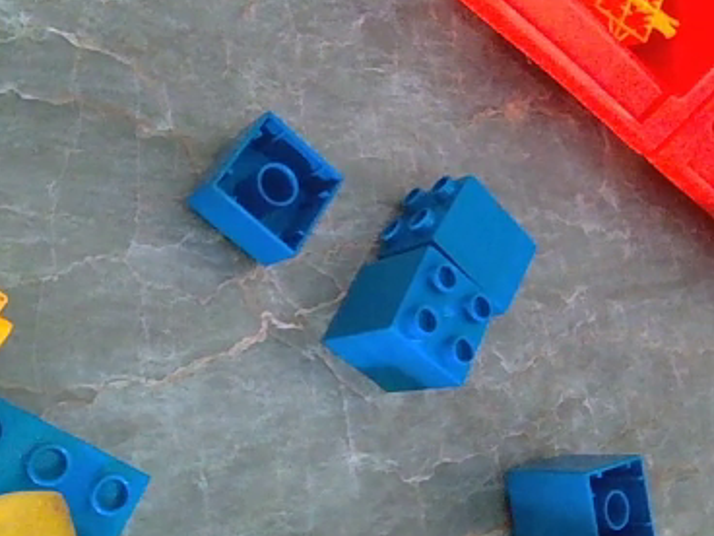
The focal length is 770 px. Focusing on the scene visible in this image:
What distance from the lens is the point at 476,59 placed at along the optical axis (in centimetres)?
31.5

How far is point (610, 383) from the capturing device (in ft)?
1.074

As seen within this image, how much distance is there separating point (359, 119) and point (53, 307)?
0.122m

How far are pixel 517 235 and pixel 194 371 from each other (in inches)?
4.62

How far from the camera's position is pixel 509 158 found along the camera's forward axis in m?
0.316

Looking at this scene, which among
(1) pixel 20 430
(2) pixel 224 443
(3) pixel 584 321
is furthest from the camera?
(3) pixel 584 321

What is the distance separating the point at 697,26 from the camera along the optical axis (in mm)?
323

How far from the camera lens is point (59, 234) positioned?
0.695 feet

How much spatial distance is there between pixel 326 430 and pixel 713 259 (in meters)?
0.254

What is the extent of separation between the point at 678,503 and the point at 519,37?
221 millimetres

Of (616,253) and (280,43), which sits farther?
(616,253)

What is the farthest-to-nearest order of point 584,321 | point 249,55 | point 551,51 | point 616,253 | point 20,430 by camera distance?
point 616,253 > point 584,321 > point 551,51 > point 249,55 > point 20,430

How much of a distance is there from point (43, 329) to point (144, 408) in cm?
3.4

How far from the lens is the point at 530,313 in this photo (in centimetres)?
30.7

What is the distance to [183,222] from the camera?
0.759 feet

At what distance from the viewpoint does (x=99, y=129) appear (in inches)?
8.76

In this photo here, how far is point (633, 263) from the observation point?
1.154 ft

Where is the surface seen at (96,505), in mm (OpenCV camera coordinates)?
(-60, 55, 184)

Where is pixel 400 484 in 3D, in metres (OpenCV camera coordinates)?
(0.015, 0.072, 0.258)

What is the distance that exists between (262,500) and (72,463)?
64mm

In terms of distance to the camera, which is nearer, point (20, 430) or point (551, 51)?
point (20, 430)

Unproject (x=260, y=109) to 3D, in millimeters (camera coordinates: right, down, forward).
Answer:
(-31, -52, 253)
